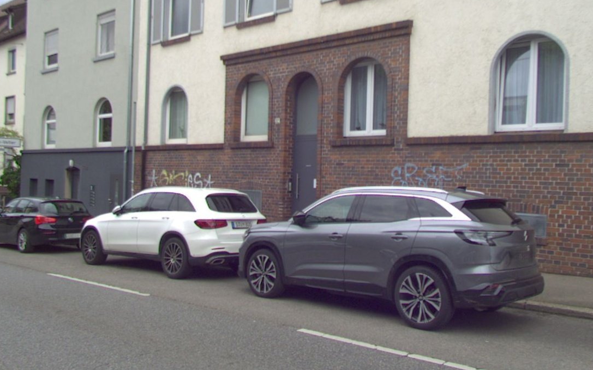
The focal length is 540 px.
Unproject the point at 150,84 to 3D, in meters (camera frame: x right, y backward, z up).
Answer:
(-4.68, -17.49, 3.15)

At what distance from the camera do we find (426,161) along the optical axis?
10.9 m

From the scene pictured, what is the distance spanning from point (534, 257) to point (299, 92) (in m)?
8.39

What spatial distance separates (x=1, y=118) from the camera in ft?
109

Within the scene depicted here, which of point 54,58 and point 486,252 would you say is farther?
point 54,58

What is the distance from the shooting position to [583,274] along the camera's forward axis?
900 cm

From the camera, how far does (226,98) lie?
49.0ft

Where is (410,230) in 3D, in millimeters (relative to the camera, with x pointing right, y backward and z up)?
(1332, -6344, -509)

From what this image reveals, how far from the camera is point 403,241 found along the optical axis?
250 inches

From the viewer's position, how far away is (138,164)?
58.6 ft

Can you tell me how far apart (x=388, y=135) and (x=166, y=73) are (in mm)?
8438

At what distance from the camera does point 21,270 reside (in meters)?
10.6

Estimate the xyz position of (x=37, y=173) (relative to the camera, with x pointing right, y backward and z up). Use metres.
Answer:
(-10.97, -23.06, 0.47)

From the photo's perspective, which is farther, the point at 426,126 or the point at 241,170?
the point at 241,170

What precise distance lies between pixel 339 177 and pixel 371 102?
1.81 m

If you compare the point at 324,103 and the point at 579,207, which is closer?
the point at 579,207

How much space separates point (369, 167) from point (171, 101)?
8140 mm

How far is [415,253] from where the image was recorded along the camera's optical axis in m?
6.08

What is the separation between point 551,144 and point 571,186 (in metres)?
0.78

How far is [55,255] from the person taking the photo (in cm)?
1362

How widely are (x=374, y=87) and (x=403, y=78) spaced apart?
3.19 ft

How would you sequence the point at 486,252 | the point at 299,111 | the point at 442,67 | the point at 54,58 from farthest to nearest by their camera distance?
the point at 54,58 > the point at 299,111 > the point at 442,67 > the point at 486,252

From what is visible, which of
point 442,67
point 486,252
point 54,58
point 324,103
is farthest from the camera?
point 54,58
